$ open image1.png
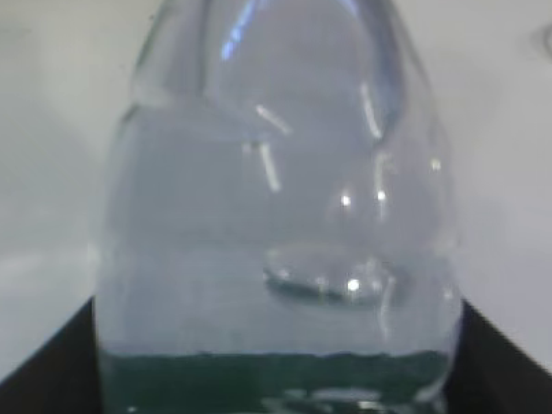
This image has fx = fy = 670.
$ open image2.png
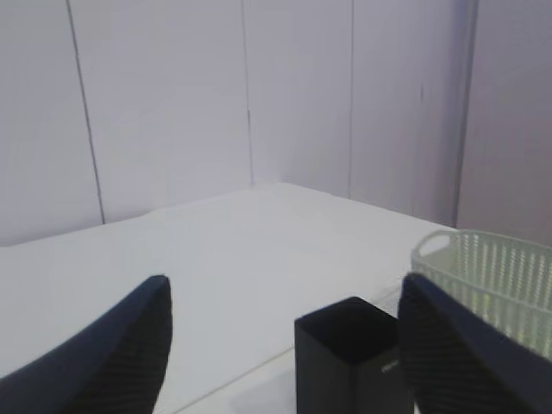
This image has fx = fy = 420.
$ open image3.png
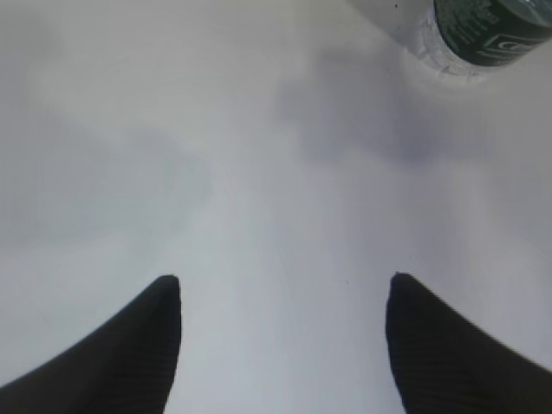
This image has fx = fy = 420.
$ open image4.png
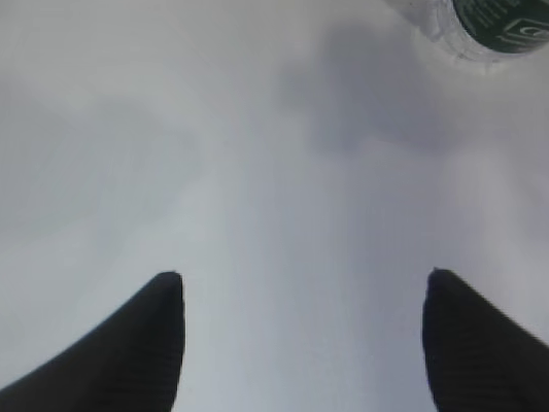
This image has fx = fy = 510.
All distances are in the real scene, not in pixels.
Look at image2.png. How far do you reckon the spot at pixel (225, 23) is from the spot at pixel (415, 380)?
98.2 cm
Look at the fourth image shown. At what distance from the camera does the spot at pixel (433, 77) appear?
25.2 cm
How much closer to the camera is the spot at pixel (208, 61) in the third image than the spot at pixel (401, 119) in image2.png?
120.3 cm
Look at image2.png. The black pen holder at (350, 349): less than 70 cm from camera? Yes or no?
yes
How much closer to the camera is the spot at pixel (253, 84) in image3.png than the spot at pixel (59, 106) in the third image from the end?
55.0 cm
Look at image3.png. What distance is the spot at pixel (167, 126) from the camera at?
25.8 cm
